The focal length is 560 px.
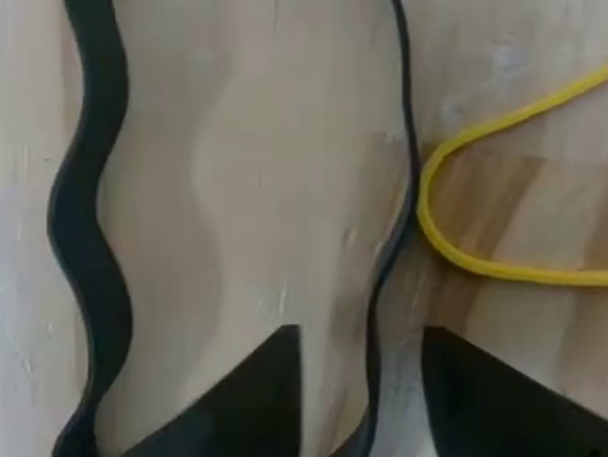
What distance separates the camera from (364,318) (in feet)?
0.358

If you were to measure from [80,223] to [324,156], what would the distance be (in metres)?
0.051

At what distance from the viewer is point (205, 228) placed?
111mm

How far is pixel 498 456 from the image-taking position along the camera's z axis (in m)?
0.070

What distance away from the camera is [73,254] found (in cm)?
11.2

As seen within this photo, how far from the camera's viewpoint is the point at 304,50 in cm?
9.8

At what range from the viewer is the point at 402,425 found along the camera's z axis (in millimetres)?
114

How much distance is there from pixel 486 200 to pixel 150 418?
88 millimetres

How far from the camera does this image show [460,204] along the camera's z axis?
99 millimetres

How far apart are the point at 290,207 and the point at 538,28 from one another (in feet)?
0.170

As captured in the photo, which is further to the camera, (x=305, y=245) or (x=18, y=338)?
(x=18, y=338)

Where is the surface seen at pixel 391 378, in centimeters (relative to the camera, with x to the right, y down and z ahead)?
(1.8, 3.0, 11.2)

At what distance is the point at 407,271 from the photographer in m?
0.105

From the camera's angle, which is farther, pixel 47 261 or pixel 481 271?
pixel 47 261

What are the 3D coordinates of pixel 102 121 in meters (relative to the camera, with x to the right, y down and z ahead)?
(-0.038, -0.020, 0.106)

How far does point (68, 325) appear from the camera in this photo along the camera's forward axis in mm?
125

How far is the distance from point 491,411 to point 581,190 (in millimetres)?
44

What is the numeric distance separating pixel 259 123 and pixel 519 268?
0.054 meters

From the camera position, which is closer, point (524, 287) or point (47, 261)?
point (524, 287)

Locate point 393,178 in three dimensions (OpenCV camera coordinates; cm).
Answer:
(1.6, -0.9, 10.1)
